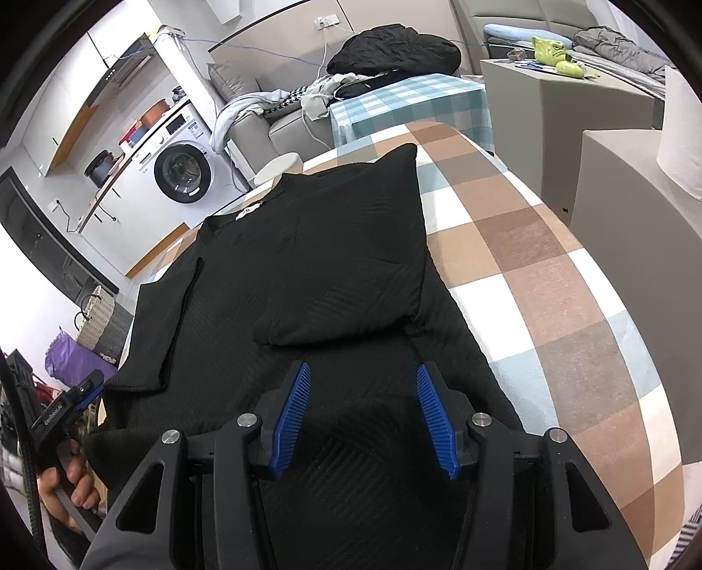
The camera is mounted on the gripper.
(1) What is the direct line distance between the table at (549, 272) and the grey sofa at (262, 122)?
A) 823 millimeters
B) 389 millimeters
C) 1744 millimeters
D) 3694 millimeters
Solution: C) 1744 millimeters
(2) The grey sofa at (262, 122): less than 2100 millimeters from camera?
A) No
B) Yes
Solution: B) Yes
(3) Of the table at (549, 272) and the point at (544, 118), which sits deeper in the scene?
A) the table at (549, 272)
B) the point at (544, 118)
Solution: B) the point at (544, 118)
